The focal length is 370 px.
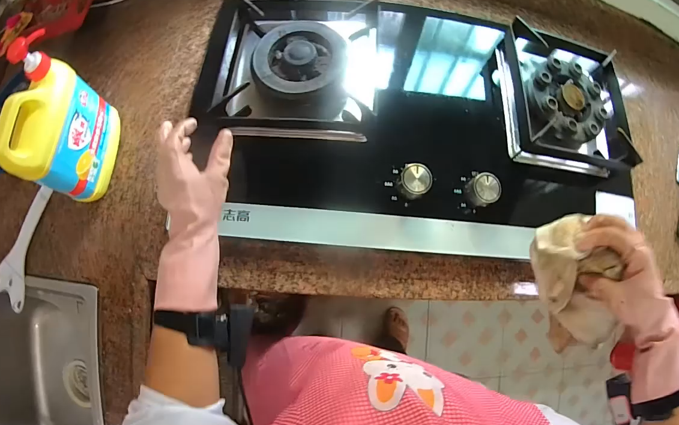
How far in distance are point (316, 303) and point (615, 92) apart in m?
1.000

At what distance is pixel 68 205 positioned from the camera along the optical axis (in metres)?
0.472

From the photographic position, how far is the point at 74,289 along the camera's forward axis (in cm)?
44.9

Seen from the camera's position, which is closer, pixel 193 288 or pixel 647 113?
pixel 193 288

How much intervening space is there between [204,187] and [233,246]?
0.137 meters

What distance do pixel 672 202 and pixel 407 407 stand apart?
27.22 inches

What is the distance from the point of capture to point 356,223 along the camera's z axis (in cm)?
45.7

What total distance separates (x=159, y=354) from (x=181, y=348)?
2.5 cm

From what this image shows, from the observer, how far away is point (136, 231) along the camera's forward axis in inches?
18.50

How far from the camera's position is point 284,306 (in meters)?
1.051

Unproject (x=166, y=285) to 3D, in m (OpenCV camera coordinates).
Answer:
(-0.173, 0.071, 0.334)

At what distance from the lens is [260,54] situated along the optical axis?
45.7 centimetres

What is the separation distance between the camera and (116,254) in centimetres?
46.1

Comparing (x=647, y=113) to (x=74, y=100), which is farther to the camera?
(x=647, y=113)

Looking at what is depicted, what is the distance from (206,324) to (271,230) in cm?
15.0

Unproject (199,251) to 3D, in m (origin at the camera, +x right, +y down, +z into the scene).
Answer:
(-0.140, 0.037, 0.348)

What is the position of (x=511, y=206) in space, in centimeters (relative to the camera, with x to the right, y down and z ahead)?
(58.2, -2.6, 115.1)

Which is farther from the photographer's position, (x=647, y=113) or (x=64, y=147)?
(x=647, y=113)

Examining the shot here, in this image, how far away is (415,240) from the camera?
0.453 m

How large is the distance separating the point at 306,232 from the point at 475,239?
21.7 cm

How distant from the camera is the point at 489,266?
46.7 centimetres
